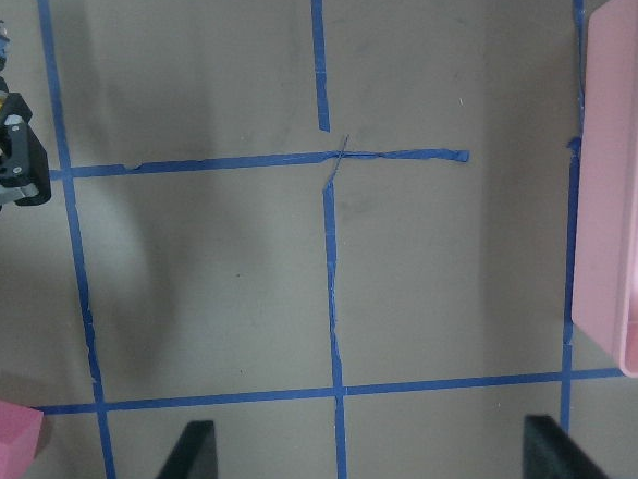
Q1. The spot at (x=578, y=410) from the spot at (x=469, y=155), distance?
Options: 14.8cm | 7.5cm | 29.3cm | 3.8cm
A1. 29.3cm

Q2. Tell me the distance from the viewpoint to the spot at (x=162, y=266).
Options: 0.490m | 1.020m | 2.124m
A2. 0.490m

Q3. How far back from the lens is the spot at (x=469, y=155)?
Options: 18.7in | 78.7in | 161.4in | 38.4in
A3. 18.7in

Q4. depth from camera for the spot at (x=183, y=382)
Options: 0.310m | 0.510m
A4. 0.510m

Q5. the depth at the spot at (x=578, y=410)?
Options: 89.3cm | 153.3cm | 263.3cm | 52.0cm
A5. 52.0cm

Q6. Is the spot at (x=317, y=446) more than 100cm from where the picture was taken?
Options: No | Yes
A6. No

